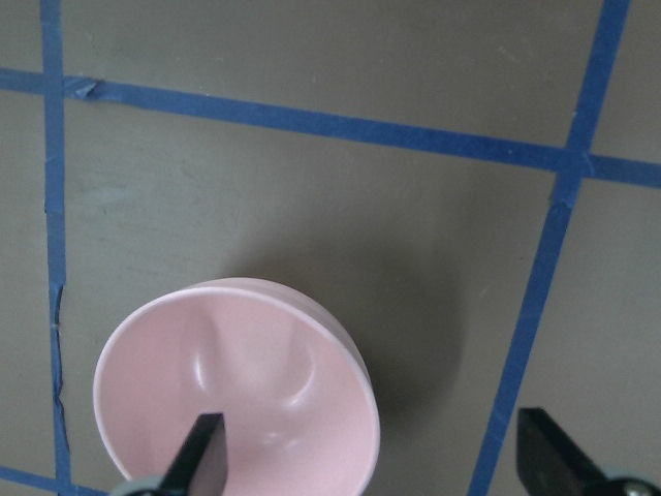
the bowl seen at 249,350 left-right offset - 5 cm left
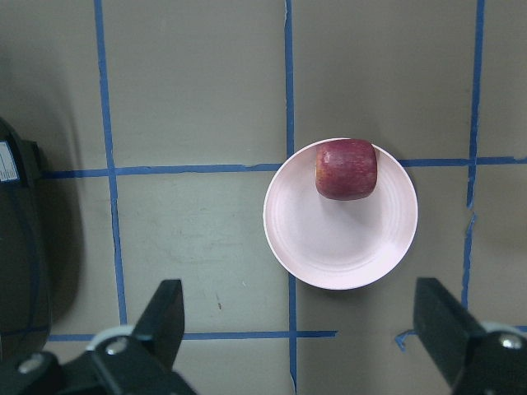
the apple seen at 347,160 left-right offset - 7 cm right
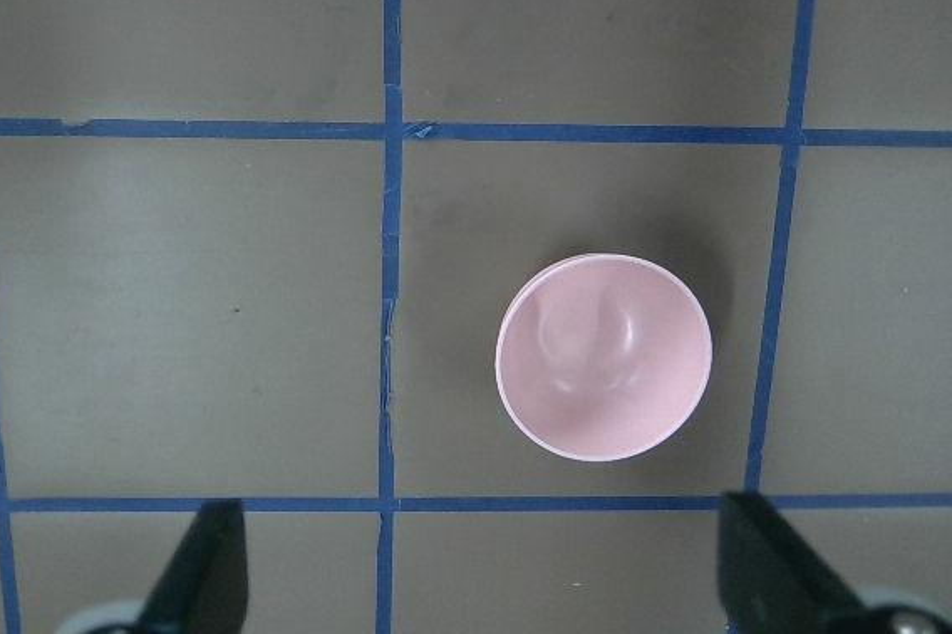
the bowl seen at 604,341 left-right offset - 10 cm right
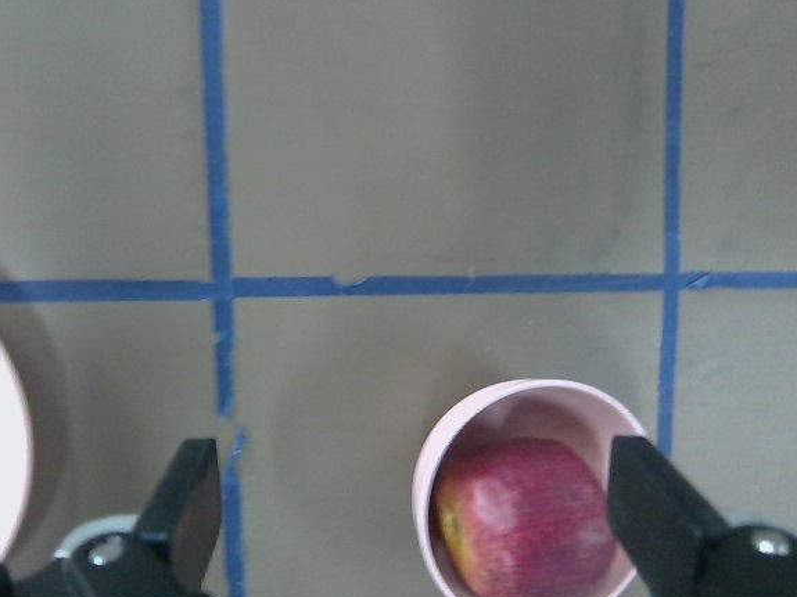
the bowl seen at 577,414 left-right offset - 9 cm right
